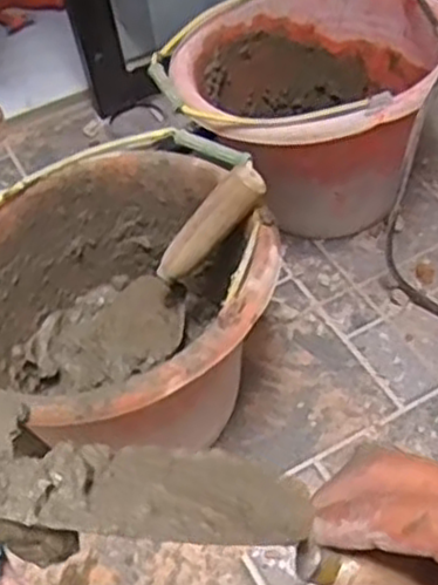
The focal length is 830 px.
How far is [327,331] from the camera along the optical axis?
842mm

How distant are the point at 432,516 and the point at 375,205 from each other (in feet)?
1.995

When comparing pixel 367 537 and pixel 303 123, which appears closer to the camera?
pixel 367 537

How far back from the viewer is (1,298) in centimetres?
75.0

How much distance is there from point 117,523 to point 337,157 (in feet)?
1.962

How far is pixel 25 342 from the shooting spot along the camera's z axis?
0.781 metres

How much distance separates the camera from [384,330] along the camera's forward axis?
83.3 cm

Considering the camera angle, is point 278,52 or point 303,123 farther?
point 278,52

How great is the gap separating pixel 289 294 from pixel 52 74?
506 mm

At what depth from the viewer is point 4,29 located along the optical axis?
124.4cm

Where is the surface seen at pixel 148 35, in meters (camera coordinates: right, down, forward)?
(-0.096, -0.350, 1.135)

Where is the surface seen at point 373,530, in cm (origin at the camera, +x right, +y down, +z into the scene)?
(6.3, 9.7, 33.7)

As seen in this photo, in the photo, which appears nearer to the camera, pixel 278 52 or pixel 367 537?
pixel 367 537

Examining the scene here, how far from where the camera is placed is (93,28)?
3.462 feet

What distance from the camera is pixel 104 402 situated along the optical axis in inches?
22.97

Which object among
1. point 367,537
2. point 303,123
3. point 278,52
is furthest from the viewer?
point 278,52

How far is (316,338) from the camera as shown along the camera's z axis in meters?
0.838

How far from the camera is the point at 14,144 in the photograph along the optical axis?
1113 millimetres

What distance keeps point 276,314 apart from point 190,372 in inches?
10.98

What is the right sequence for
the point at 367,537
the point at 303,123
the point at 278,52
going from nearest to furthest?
the point at 367,537
the point at 303,123
the point at 278,52

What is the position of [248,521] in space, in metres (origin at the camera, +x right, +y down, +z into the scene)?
(0.011, 0.084, 0.307)

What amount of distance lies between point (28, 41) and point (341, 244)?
1.899 ft

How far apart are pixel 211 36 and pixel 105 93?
24.8 cm
